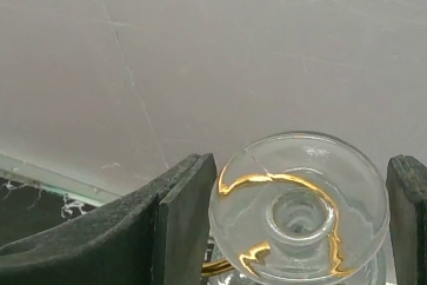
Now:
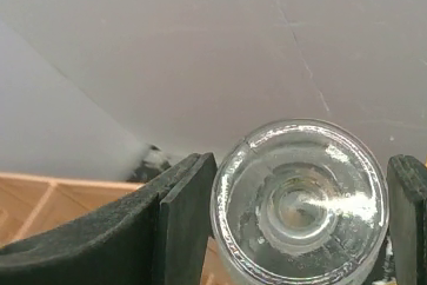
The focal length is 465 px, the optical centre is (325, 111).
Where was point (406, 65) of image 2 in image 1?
[234, 91]
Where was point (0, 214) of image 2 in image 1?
out of view
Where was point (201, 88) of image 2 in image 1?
[6, 74]
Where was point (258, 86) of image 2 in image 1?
[74, 84]
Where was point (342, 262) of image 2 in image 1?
moved
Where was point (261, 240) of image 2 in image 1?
moved
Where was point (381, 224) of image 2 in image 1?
moved
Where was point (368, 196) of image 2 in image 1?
moved
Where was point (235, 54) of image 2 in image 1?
[49, 43]
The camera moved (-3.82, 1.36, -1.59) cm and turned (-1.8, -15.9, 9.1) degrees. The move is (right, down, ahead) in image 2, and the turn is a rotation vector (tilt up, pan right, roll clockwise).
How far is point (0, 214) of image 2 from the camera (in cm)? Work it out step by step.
In image 1: out of view, so can't triangulate
Estimated depth ≈ 34.2 cm
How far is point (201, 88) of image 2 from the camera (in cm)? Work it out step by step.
In image 1: (6, 74)
Lens distortion: too large to triangulate
Estimated depth ≈ 52.6 cm
